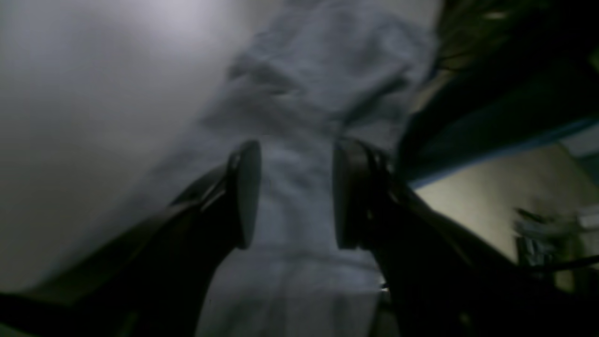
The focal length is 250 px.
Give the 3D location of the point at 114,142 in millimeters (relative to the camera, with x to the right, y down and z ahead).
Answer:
(-133, -20, 177)

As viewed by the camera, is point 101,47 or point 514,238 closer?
point 101,47

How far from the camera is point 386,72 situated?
0.31 m

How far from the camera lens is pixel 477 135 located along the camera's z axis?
0.75 m

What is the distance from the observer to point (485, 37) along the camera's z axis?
723 mm

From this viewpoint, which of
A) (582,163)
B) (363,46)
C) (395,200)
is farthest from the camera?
(582,163)

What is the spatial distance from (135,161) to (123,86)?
0.06 meters

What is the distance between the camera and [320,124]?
24.6 centimetres

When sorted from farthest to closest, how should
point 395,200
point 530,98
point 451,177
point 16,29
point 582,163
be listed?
1. point 582,163
2. point 451,177
3. point 530,98
4. point 16,29
5. point 395,200

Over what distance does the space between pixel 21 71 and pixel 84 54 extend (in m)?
0.04

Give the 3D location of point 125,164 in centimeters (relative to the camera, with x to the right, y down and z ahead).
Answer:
(-12.4, -0.4, 17.6)

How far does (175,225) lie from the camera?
0.220 feet

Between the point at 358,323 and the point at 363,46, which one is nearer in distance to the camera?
the point at 358,323

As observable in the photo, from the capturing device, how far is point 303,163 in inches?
8.99

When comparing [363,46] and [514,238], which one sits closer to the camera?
[363,46]

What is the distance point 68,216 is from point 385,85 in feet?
1.03

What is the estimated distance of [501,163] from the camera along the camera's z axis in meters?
1.58

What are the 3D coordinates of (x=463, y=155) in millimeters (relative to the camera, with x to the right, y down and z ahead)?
(511, -50, 812)

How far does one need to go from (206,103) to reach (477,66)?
33.12 inches

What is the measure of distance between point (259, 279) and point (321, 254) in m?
0.05

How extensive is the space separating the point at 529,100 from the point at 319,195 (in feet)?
2.36

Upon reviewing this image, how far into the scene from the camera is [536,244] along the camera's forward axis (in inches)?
53.73

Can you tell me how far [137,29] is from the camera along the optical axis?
20.5 centimetres
